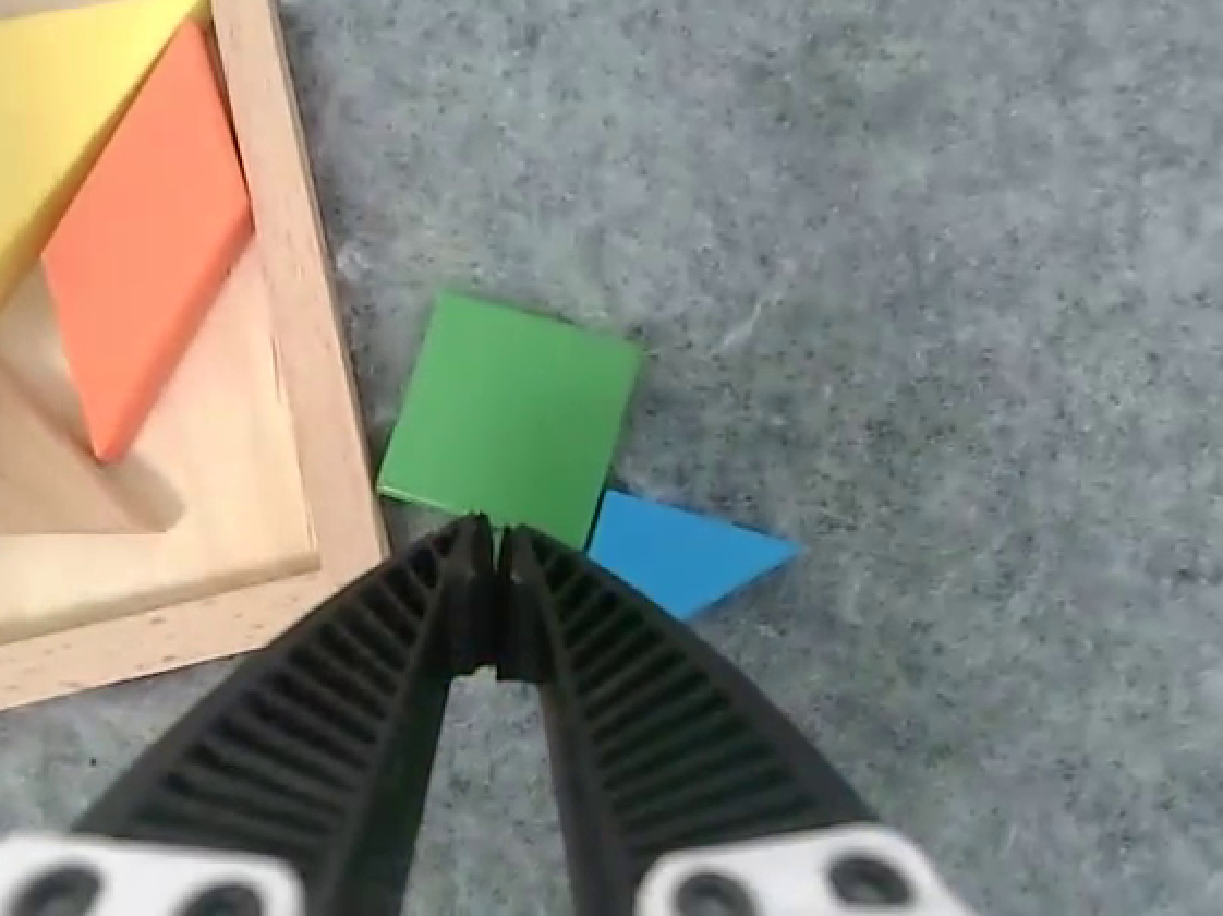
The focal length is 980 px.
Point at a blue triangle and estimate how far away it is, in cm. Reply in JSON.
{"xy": [685, 548], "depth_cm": 16.1}
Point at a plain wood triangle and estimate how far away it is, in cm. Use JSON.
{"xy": [51, 487], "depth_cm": 16.1}
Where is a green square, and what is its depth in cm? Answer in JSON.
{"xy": [509, 422], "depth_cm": 16.2}
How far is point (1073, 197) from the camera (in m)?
0.183
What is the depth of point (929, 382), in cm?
17.6
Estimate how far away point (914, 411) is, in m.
0.175
